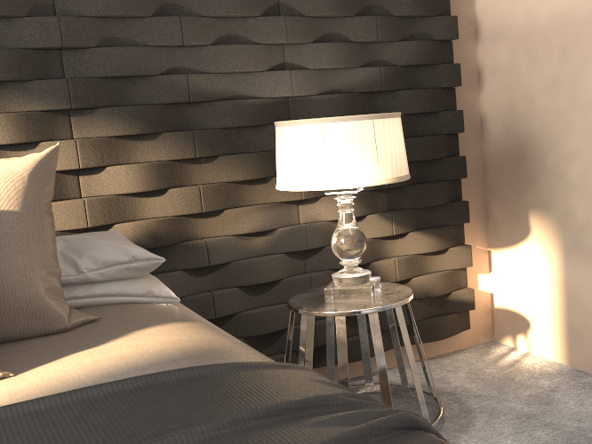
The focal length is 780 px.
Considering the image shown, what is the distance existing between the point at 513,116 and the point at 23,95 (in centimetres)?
191

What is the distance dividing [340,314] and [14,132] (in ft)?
3.91

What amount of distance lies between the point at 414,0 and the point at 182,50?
3.25ft

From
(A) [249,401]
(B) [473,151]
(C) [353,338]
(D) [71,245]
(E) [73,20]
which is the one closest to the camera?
(A) [249,401]

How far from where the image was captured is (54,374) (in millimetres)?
1675

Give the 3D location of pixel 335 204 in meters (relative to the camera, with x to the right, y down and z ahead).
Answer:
(0.16, -0.07, 3.13)

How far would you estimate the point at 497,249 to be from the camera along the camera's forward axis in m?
3.51

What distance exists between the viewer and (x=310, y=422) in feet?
4.15

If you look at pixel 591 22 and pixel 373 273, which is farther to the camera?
pixel 373 273

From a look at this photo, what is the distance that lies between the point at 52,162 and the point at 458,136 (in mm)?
1812

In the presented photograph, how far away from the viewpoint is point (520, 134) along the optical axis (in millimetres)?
3258

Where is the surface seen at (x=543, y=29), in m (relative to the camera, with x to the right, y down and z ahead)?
(0.99, -0.77, 3.05)

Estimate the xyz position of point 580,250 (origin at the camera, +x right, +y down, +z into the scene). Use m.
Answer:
(1.13, 0.11, 3.01)

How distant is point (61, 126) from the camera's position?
8.95ft

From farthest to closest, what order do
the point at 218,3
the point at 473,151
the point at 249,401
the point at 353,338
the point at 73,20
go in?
the point at 473,151
the point at 353,338
the point at 218,3
the point at 73,20
the point at 249,401

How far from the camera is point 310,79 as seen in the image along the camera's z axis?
10.0 feet

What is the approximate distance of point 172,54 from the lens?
286cm

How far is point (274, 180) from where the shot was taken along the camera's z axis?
9.95ft

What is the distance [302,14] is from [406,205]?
886 mm

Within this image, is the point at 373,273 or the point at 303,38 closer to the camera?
the point at 303,38

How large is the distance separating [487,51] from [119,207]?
5.62 ft

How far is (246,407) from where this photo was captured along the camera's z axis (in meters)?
1.34

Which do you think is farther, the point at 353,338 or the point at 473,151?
the point at 473,151
